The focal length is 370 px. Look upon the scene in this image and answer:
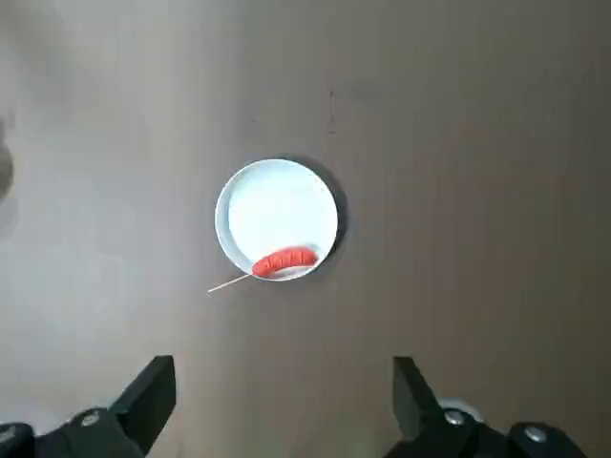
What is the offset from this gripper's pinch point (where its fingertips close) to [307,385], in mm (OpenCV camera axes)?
(10, 205, 459)

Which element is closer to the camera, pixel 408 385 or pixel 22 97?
pixel 408 385

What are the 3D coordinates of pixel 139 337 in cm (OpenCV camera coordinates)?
(-28.0, 17.9, 61.7)

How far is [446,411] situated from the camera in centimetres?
9.9

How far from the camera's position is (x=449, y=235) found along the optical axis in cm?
56.4

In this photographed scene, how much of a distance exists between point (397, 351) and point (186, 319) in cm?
34.9

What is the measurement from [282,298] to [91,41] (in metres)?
0.48

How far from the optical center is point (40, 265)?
60.6 cm

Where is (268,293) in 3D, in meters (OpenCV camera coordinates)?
(-0.061, 0.101, 0.593)

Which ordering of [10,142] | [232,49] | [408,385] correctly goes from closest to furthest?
[408,385], [232,49], [10,142]

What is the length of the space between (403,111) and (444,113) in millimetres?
59

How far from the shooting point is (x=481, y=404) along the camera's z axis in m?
0.60

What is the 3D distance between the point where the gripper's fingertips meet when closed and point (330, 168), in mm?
431

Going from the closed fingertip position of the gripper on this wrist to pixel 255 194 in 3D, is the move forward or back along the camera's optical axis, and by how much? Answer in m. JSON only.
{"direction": "forward", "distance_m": 0.411}

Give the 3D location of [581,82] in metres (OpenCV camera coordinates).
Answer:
(0.389, -0.210, 0.519)

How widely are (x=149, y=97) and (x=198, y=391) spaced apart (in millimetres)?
484

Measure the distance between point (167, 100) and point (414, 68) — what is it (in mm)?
368

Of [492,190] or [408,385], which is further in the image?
[492,190]

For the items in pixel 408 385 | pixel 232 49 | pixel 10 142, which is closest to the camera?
pixel 408 385

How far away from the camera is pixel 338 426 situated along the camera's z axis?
624 mm

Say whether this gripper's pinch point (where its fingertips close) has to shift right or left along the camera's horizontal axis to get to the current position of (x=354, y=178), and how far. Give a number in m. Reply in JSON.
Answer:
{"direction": "right", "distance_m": 0.081}

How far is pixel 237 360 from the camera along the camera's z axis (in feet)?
2.01

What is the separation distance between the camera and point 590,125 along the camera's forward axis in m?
0.53

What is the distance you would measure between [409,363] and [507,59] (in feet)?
1.79

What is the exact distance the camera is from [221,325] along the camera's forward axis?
0.61m

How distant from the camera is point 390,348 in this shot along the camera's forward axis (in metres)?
0.60

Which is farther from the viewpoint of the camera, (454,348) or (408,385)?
(454,348)
